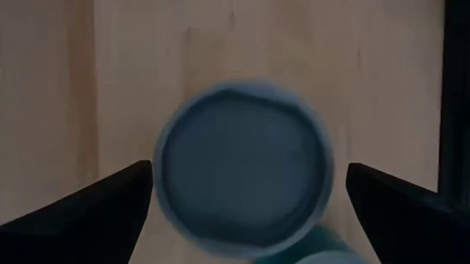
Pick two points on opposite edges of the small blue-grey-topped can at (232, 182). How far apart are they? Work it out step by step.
Real size ≈ 6.6 cm
Edges: (188, 237), (299, 102)
Size in pixels = sqrt((299 - 188)^2 + (237 - 102)^2) = 175 px
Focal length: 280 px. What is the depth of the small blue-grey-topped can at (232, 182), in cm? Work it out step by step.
Distance = focal length * real size / size in pixels = 280 * 6.6 / 175 = 10.6 cm
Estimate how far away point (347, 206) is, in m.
0.169
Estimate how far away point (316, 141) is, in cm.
10.9
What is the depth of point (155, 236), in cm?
15.8
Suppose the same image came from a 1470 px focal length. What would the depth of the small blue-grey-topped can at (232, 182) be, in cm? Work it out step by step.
Distance = focal length * real size / size in pixels = 1470 * 6.6 / 175 = 55.4 cm
